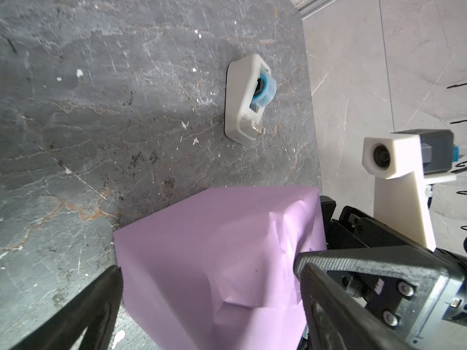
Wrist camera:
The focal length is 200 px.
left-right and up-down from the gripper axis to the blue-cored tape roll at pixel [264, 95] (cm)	right 7.8; up 4.7
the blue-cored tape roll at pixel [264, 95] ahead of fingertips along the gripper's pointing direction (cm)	22.9
